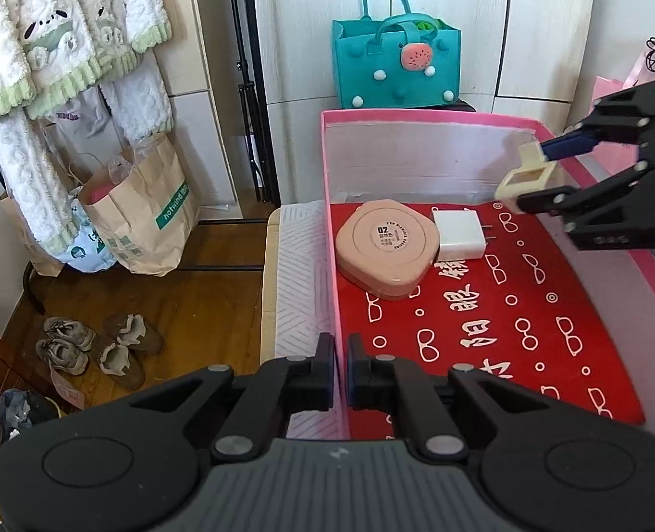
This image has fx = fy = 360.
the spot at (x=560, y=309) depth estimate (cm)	23.1
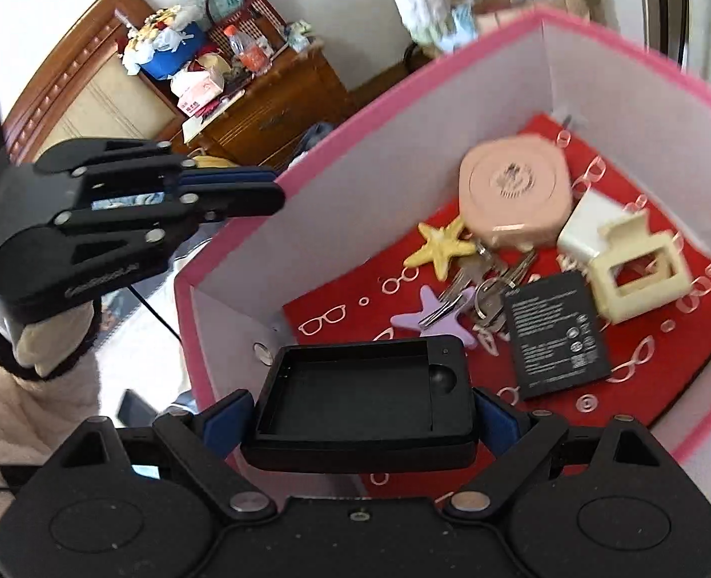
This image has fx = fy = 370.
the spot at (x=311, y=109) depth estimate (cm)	100.7
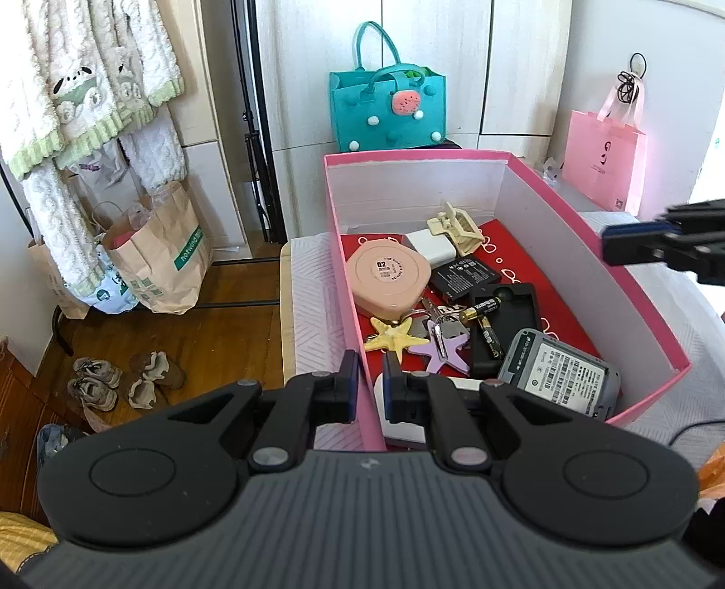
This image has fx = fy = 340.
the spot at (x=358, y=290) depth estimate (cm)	28.2
